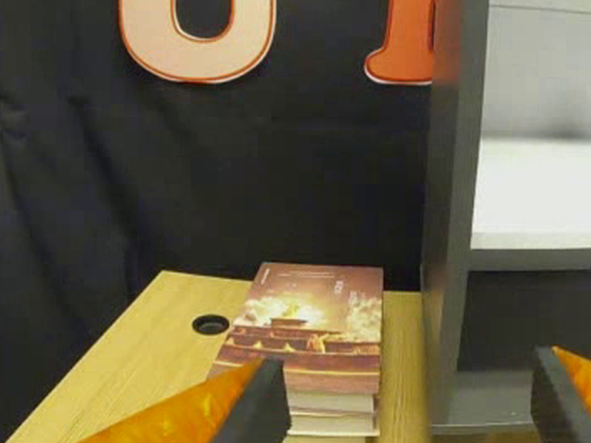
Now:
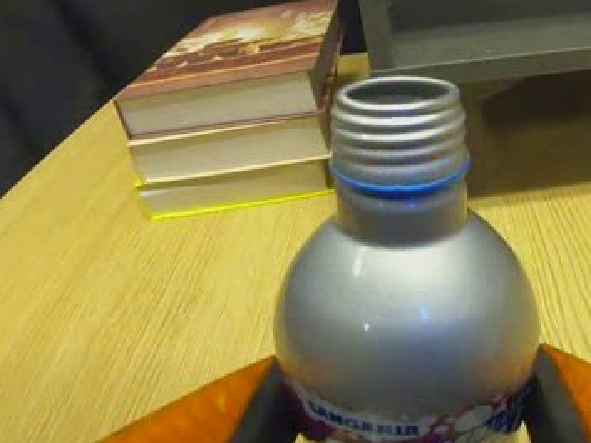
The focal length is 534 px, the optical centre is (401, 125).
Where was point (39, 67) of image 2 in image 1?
[77, 228]
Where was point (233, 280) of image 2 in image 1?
out of view
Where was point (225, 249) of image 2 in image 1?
out of view
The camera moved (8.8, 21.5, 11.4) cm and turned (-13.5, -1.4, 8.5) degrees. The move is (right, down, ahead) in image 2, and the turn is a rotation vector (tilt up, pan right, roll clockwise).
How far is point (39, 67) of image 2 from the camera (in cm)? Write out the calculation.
Match in image 1: (77, 228)
Lens distortion: too large to triangulate
Estimated depth ≈ 84.0 cm
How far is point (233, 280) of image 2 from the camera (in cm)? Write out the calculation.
Match in image 1: out of view, so can't triangulate
Estimated depth ≈ 35.1 cm
